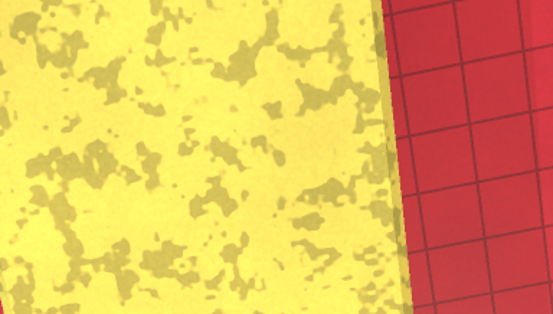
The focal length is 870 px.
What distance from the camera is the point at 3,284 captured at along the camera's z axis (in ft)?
0.468

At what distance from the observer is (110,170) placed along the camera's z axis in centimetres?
14.0

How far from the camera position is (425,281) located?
175 mm

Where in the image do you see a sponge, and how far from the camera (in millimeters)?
[182, 164], 141 millimeters

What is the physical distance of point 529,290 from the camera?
17.6 cm

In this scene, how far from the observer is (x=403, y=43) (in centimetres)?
16.6

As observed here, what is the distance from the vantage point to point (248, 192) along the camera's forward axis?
0.142m
